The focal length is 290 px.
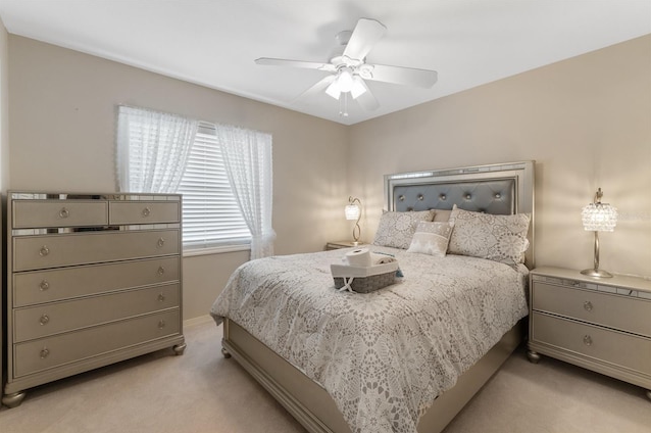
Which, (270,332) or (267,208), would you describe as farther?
(267,208)

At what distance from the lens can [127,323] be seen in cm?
213

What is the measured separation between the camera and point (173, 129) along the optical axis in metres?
2.74

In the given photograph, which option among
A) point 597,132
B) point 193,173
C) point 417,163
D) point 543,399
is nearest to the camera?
point 543,399

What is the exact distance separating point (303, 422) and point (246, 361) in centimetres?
72

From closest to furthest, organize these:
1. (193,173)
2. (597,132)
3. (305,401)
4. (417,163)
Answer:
(305,401)
(597,132)
(193,173)
(417,163)

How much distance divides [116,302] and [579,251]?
3667 mm

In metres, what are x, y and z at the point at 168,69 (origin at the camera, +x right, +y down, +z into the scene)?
(-1.44, -1.35, 2.64)

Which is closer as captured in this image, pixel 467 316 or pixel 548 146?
pixel 467 316

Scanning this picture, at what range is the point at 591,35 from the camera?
6.86 ft

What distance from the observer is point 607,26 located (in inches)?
78.1

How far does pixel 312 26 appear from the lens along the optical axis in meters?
1.97

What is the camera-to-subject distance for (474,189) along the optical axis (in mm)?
2896

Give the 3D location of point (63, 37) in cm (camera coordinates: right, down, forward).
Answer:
(-195, -133, 213)

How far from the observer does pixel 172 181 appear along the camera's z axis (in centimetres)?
273

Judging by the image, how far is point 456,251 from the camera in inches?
101

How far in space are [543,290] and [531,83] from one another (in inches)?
72.6

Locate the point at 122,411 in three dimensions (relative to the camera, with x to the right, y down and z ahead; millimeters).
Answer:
(-1210, 1162, 1712)

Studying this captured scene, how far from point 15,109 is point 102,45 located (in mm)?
772

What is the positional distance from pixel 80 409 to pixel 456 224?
10.0ft

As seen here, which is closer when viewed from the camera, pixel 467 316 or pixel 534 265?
pixel 467 316

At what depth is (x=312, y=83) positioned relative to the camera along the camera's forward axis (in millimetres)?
2897

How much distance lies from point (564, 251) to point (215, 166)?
342 centimetres
